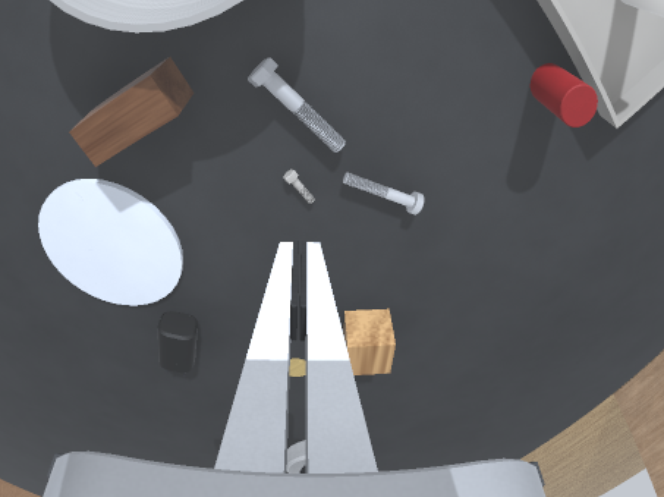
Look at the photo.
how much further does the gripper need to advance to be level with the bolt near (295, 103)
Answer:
8.1 centimetres.
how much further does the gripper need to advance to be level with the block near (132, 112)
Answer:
6.3 centimetres.
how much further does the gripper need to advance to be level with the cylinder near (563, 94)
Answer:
6.0 centimetres.
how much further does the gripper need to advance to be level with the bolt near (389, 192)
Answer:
8.5 centimetres.
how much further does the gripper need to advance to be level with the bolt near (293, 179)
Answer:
8.7 centimetres.
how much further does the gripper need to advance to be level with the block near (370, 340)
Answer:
7.2 centimetres.
